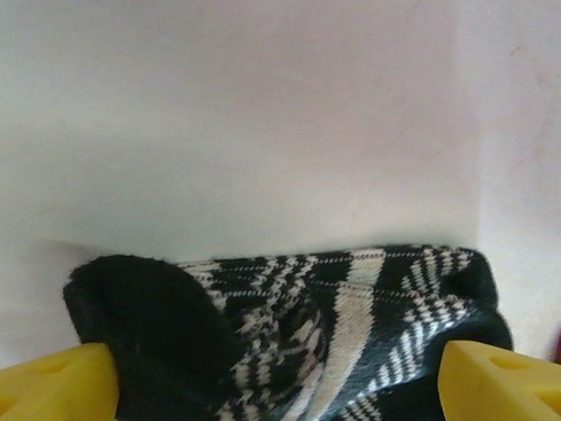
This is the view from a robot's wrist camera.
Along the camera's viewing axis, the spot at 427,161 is 14.0 centimetres out.
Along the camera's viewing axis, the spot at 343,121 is 12.3 centimetres out.
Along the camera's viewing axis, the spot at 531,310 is 20.2 centimetres out.
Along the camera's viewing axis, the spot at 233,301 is 11.5 centimetres out.
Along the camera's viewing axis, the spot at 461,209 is 15.6 centimetres out.
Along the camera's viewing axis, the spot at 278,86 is 11.1 centimetres out.
